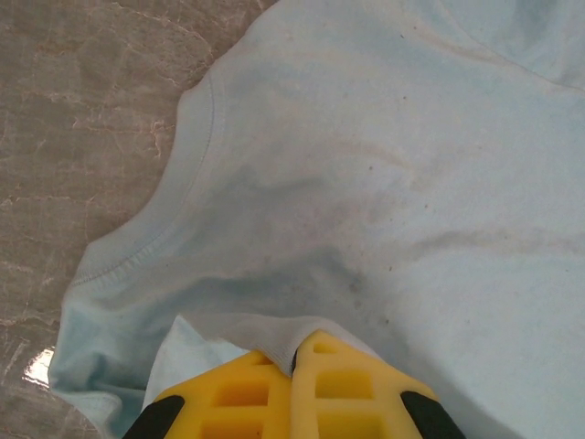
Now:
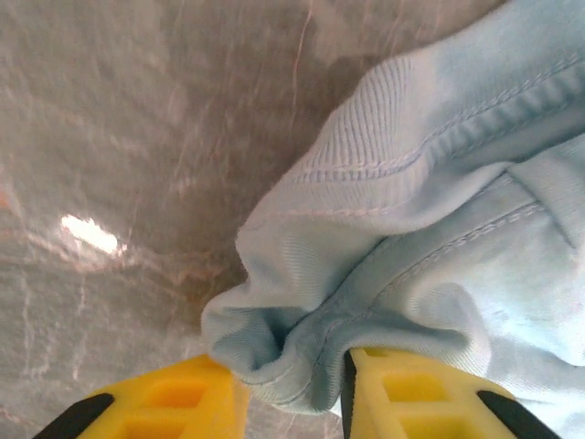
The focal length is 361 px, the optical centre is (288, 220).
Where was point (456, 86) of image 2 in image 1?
[144, 228]
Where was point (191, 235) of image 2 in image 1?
[54, 301]
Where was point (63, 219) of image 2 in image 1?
out of view
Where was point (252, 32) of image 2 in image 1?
[67, 223]
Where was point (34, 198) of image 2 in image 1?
out of view
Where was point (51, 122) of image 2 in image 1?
out of view
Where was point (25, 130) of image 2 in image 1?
out of view
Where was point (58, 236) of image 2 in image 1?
out of view
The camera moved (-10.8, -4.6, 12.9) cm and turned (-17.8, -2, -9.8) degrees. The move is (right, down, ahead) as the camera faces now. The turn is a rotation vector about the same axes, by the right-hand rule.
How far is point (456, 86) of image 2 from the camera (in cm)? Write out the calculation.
Match in image 1: (144, 228)
Lens distortion: small
With the camera's turn undone = (144, 228) rotated by (17.8, 2, 9.8) degrees = (162, 89)
Parallax in x = 162 - 456 = -294 px
Pixels from centre = 162 - 288 = -126 px
Depth = (focal length * move right - pixels from centre * move ahead) / parallax = (361 * (-10.8) - (-126) * 12.9) / (-294) = (-3898.8 - (-1625.4)) / (-294) = -2273.4 / (-294) = 7.7 cm
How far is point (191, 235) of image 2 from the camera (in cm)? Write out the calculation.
Match in image 1: (54, 301)
Lens distortion: small
With the camera's turn undone = (54, 301) rotated by (17.8, 2, 9.8) degrees = (72, 149)
Parallax in x = 72 - 191 = -119 px
Pixels from centre = 72 - 288 = -216 px
Depth = (focal length * move right - pixels from centre * move ahead) / parallax = (361 * (-10.8) - (-216) * 12.9) / (-119) = (-3898.8 - (-2786.4)) / (-119) = -1112.4 / (-119) = 9.3 cm
